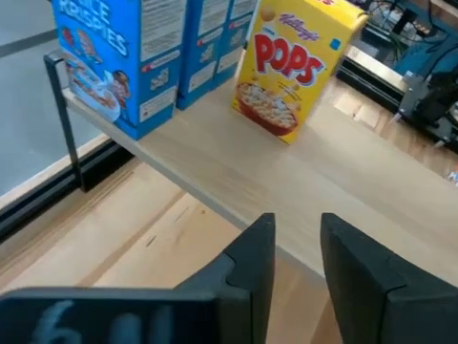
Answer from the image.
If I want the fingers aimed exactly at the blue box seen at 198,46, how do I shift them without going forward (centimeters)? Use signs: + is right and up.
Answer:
[-6.8, +6.7]
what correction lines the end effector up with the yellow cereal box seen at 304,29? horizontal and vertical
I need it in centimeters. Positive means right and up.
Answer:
[+1.2, +7.9]
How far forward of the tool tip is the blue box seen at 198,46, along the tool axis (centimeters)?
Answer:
15.9
